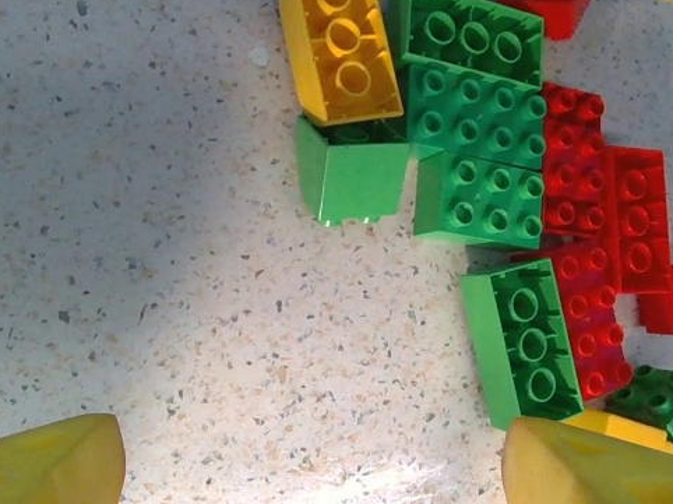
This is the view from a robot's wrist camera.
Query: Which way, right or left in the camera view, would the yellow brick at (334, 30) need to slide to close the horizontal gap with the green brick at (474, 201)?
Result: right
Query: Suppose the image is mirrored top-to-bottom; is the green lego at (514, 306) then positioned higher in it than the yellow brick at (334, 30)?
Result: yes
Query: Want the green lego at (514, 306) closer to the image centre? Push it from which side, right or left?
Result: right
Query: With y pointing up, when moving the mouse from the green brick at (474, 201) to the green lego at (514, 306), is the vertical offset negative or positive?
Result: negative
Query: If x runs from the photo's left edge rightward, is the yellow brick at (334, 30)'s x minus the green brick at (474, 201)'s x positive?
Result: no
